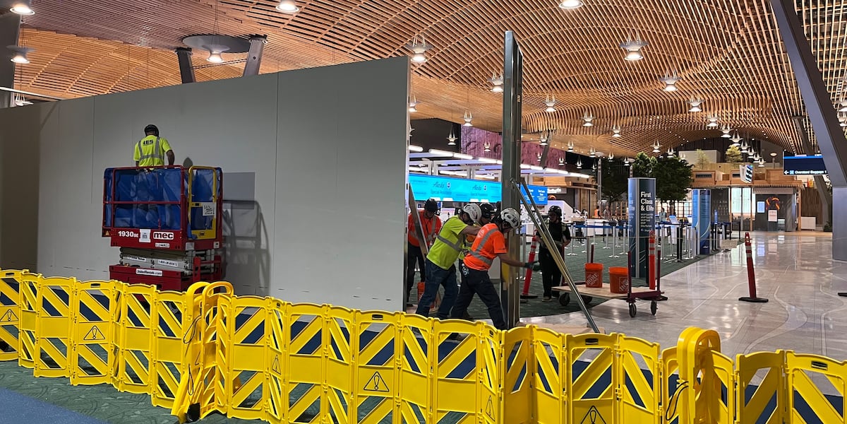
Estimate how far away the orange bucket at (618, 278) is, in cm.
827.3
